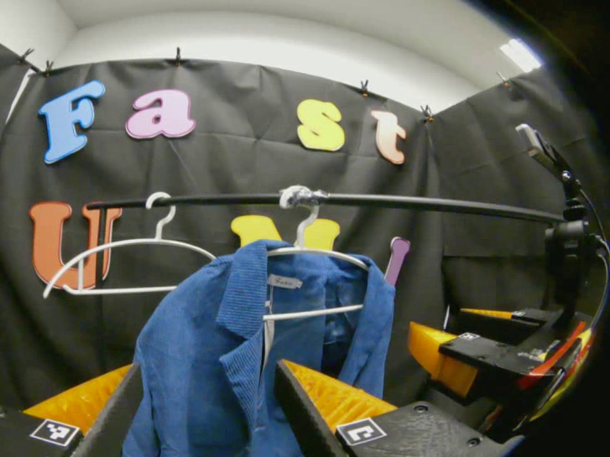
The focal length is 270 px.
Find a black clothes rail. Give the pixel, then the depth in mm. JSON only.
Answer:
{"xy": [415, 205], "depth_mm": 321}

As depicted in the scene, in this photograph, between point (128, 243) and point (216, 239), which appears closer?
point (128, 243)

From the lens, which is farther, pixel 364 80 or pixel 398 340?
pixel 364 80

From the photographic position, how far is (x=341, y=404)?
3.78 inches

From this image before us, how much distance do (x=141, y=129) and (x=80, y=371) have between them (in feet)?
2.998

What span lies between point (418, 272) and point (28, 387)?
4.806 ft

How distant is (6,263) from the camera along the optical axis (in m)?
0.405

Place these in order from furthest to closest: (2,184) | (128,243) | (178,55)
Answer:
1. (178,55)
2. (2,184)
3. (128,243)

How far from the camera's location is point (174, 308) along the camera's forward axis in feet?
0.808

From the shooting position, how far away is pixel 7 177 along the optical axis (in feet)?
1.376

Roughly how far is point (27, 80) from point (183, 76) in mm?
679

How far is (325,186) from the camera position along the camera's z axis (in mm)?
846

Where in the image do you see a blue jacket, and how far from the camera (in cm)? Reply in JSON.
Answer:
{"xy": [214, 371], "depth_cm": 24.4}

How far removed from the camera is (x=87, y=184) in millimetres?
576

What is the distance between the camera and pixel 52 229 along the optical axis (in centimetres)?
51.1

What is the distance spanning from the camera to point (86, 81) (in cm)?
59.1

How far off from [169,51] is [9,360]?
1.482m

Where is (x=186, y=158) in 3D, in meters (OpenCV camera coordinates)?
(-0.332, -0.244, 0.709)

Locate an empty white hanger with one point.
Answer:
[122, 258]

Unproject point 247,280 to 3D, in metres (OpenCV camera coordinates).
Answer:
(-0.059, 0.061, 0.268)
